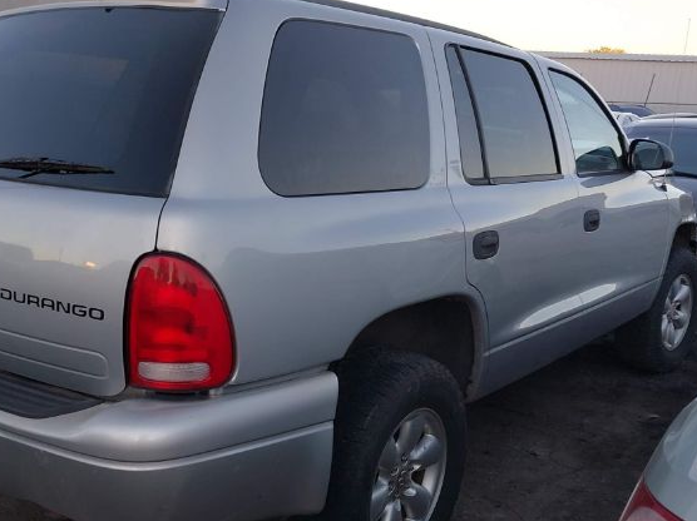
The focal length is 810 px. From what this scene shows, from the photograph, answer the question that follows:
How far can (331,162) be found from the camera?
7.69 ft

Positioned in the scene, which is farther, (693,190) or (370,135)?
(693,190)

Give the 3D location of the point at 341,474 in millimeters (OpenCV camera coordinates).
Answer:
(-21, 608, 2310)

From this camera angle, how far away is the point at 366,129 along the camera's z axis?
2.53m

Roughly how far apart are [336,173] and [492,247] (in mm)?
795

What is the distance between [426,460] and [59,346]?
1.29 meters

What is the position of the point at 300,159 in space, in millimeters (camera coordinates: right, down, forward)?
(-134, -279, 2230)

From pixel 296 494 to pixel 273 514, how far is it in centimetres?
8

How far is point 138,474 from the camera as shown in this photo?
6.05ft

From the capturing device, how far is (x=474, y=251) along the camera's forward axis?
110 inches

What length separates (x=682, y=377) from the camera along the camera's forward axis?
4992 mm

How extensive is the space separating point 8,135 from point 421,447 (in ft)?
5.30

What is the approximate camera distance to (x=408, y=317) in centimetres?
272

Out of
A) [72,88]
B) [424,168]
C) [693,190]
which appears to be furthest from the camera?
[693,190]

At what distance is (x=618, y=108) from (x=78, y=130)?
27411mm

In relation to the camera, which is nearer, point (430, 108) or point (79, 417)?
point (79, 417)

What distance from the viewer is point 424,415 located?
2643 mm

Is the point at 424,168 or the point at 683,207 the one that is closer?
the point at 424,168

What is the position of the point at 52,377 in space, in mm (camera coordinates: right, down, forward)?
(-762, 302, 2026)

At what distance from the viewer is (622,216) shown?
3.98m

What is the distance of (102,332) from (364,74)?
1.21 metres

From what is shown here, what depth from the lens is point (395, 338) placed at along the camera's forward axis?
2.75m

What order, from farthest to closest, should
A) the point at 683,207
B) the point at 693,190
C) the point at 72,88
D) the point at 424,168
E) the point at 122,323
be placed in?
the point at 693,190 → the point at 683,207 → the point at 424,168 → the point at 72,88 → the point at 122,323
